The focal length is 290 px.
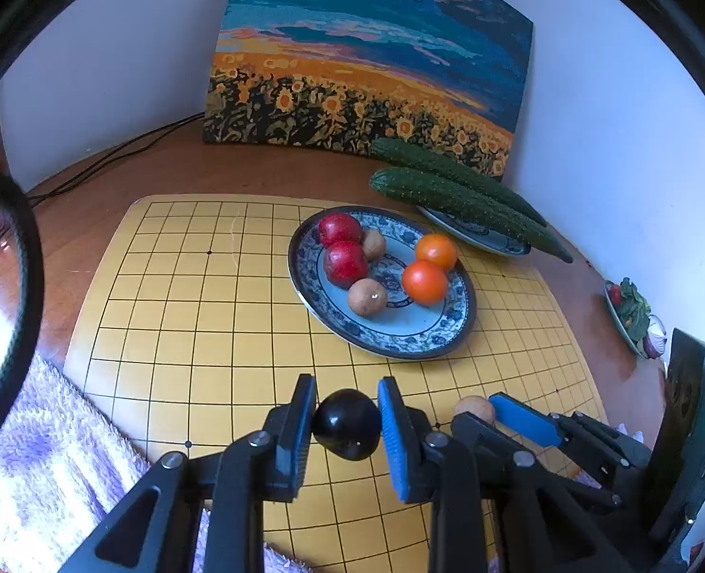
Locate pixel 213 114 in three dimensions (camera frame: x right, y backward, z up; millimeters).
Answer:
(-176, -294, 226)

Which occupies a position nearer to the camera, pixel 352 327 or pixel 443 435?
pixel 443 435

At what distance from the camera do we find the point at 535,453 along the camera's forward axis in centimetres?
15.7

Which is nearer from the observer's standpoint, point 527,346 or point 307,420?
point 307,420

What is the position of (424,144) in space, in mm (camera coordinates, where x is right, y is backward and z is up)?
(110, -396, 218)

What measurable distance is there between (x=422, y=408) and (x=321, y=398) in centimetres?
6.3

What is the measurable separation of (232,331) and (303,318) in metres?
0.046

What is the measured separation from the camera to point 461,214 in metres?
0.266

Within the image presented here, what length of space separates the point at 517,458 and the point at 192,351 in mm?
162

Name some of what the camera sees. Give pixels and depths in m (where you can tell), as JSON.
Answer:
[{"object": "purple fluffy cloth", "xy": [49, 458]}, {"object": "yellow grid board", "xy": [190, 317], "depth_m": 0.157}, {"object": "dark plum", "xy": [347, 431], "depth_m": 0.097}]

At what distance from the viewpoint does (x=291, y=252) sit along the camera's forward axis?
19.2 centimetres

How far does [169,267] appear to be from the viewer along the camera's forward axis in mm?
175

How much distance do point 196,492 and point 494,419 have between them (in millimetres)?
162

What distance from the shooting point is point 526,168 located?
0.479m

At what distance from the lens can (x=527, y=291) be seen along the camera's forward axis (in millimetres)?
284

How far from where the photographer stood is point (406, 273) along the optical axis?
0.201m

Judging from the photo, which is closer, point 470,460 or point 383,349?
point 470,460

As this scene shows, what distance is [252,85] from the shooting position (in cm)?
28.9
